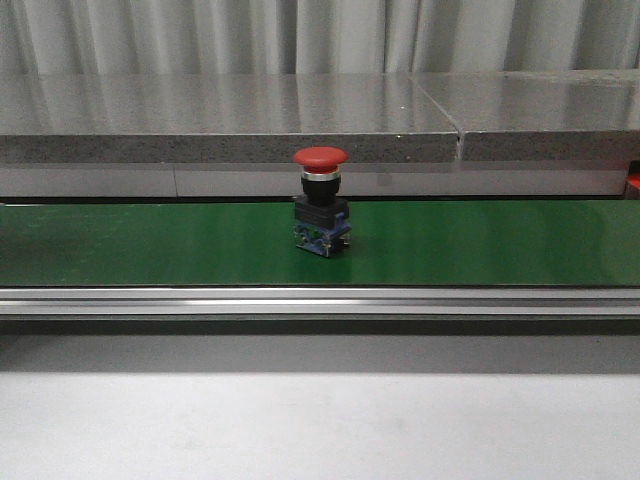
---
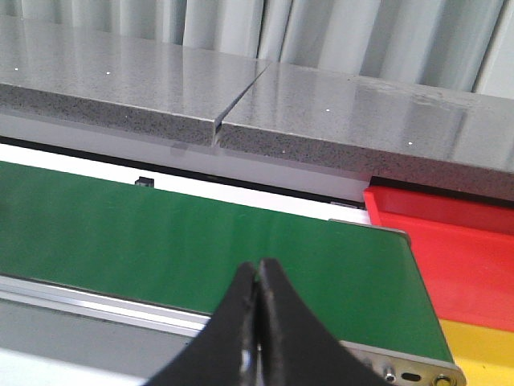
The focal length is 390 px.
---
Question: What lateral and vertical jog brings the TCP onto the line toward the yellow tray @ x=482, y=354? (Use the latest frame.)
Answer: Right: 18.8 cm and down: 18.2 cm

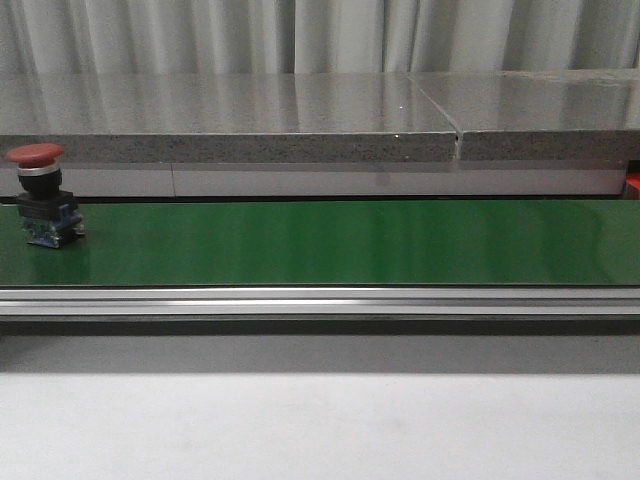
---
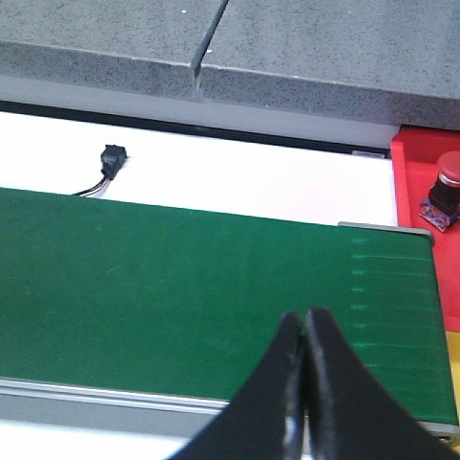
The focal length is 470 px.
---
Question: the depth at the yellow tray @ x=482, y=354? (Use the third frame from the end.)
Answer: 33.6 cm

